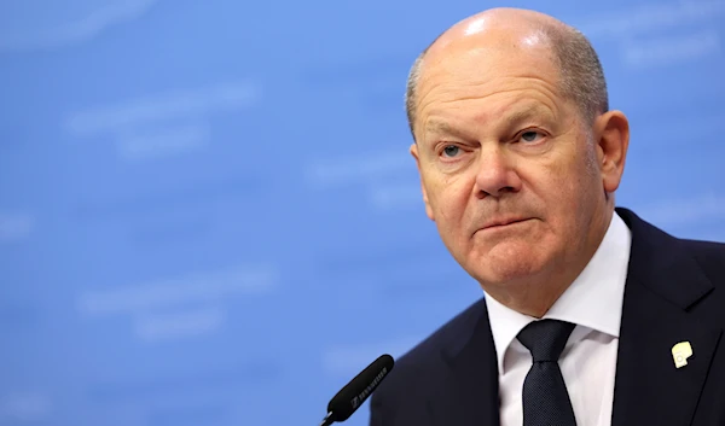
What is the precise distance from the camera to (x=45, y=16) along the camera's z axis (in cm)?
802

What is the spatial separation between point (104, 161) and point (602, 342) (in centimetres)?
310

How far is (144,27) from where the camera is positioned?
25.6ft

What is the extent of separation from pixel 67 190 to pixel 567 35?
10.2 ft

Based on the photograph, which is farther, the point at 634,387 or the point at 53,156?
the point at 53,156

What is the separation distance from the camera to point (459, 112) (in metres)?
5.02

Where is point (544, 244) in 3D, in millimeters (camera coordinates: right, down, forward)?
(402, 69, 4961)

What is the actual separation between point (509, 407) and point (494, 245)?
518mm

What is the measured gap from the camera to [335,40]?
7.50 meters

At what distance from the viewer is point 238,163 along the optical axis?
25.0 feet

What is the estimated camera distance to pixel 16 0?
809 centimetres

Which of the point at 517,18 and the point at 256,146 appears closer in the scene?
the point at 517,18

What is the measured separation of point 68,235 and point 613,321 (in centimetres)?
322

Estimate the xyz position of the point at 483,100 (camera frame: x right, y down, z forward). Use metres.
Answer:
(0.27, -0.25, 4.97)

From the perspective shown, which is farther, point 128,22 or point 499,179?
point 128,22

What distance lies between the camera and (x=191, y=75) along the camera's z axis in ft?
25.3

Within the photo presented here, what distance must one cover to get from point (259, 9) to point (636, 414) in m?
3.23

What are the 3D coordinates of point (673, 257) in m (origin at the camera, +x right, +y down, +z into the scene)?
(0.73, 0.11, 5.28)

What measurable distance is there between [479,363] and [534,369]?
0.41 metres

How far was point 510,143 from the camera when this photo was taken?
196 inches

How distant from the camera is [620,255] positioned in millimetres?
5324
